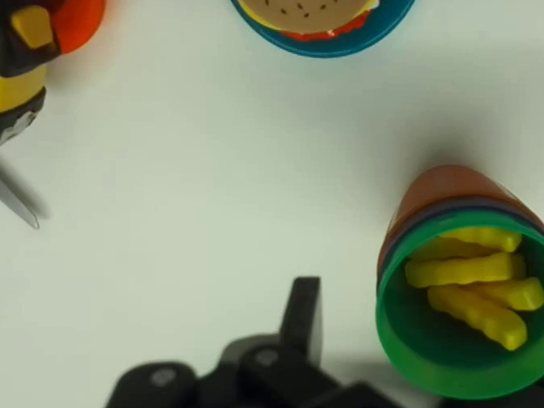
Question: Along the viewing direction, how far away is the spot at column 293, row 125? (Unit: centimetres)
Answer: 32.6

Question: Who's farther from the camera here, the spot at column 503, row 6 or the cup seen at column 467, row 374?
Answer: spot at column 503, row 6

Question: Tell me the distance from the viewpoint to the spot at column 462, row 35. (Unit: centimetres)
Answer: 29.0

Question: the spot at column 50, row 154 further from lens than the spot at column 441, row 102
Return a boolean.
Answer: True

